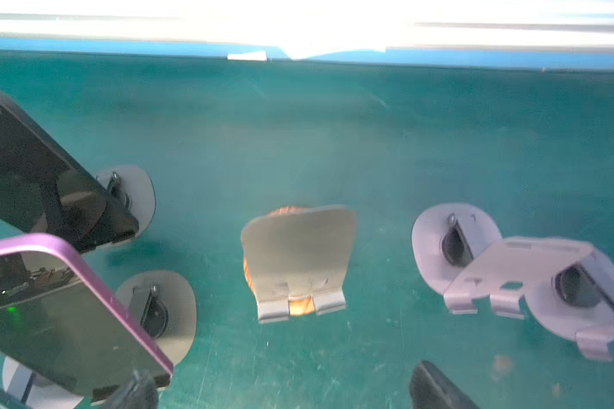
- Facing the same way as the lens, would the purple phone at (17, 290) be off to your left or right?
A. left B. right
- A. left
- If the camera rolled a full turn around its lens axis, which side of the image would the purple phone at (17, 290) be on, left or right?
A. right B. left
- B. left
